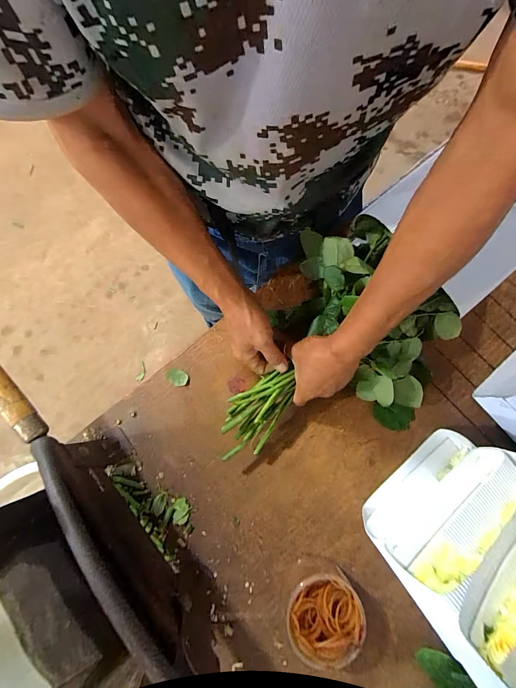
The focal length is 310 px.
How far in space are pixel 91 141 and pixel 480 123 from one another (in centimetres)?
32.8

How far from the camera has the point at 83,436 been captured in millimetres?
490

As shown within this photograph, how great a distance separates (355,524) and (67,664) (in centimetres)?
53.1

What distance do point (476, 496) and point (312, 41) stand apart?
1.593 ft

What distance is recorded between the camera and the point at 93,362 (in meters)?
1.210

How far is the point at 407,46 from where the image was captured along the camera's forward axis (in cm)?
19.4

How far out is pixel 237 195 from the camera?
0.353 metres

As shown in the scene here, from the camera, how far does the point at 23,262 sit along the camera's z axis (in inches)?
50.61

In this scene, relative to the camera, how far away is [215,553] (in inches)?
18.10

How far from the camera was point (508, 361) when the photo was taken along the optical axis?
531mm

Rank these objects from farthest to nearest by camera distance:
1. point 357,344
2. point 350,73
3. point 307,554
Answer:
point 307,554, point 357,344, point 350,73

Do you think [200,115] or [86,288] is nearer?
[200,115]

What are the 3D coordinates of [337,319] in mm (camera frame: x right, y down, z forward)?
(110, -34, 434)

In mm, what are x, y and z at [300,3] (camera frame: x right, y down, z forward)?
(22, -180, 166)

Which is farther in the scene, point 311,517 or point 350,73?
point 311,517

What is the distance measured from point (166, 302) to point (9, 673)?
1102 millimetres

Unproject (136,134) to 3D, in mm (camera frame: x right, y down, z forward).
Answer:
(-124, -213, 320)

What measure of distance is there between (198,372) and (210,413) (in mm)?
71

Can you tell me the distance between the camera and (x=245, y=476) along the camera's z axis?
48.8 centimetres

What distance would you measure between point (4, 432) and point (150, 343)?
0.618 m

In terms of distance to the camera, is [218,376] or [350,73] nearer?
[350,73]

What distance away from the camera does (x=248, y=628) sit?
44.0 cm

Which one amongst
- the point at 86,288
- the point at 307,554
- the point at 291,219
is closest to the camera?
the point at 291,219
